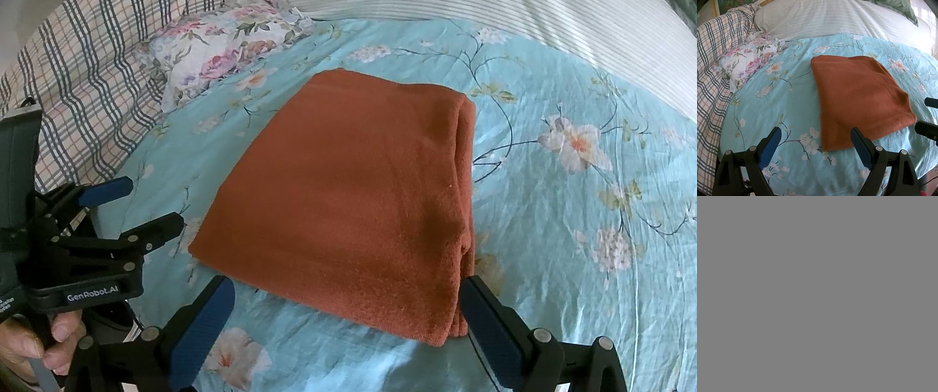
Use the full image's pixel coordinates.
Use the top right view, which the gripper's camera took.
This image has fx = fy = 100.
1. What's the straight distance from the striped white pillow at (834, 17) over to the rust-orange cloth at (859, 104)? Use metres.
They're about 0.530 metres apart.
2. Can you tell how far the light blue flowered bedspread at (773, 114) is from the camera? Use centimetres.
Looks like 23.9 centimetres.
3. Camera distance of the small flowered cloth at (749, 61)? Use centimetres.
It's 39.3 centimetres away.
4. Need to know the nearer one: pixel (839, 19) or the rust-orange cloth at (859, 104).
I'd say the rust-orange cloth at (859, 104).
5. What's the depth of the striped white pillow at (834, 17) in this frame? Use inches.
Looks like 16.6 inches.
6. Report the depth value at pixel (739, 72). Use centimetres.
Around 35.8 centimetres.
